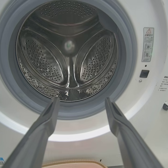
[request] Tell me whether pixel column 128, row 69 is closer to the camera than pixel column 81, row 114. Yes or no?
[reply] Yes.
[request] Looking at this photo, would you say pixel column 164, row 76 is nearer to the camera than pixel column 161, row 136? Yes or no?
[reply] Yes.
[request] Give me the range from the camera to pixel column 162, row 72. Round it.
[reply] Approx. 12 in.
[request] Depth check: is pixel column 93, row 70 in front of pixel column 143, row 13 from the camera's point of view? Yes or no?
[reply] No.
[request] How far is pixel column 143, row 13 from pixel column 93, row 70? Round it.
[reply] Approx. 17 in.
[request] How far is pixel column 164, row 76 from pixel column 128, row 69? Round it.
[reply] Approx. 4 in.
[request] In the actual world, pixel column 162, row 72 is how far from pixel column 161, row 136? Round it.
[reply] Approx. 29 in.
